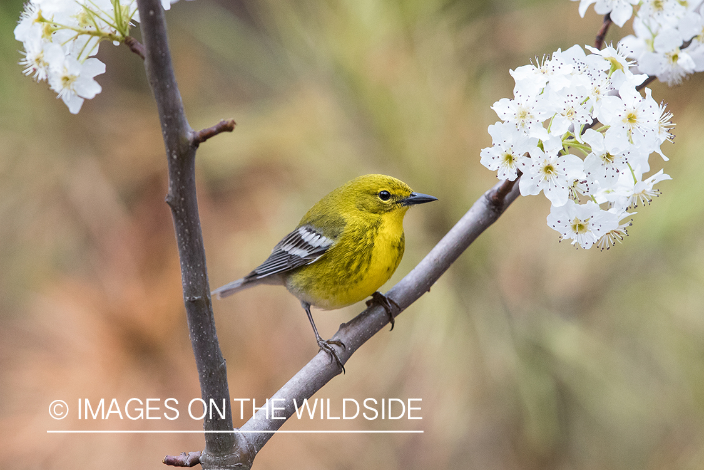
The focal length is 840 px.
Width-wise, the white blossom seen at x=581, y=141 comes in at 0.076 m.
